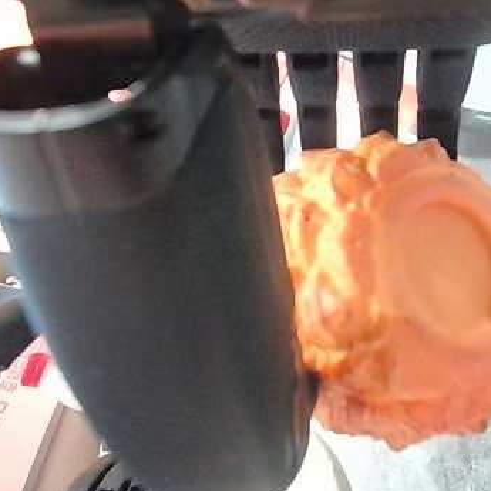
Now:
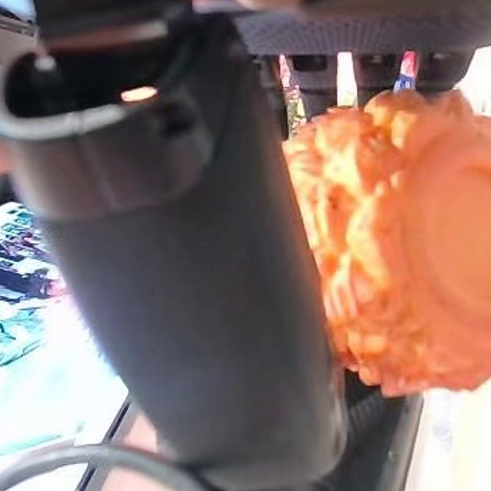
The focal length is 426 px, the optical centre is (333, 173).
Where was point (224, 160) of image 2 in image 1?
on the gripper
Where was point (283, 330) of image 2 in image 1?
on the gripper
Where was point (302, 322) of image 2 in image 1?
on the gripper
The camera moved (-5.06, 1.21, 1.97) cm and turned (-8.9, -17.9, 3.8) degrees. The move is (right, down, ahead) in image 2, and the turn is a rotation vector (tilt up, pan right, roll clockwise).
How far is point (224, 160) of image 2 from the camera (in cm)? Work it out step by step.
Match in image 1: it moves with the camera, so can't triangulate
Depth ≈ 5.2 cm
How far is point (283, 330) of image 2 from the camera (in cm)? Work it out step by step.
Match in image 1: it moves with the camera, so can't triangulate
Depth ≈ 6.5 cm
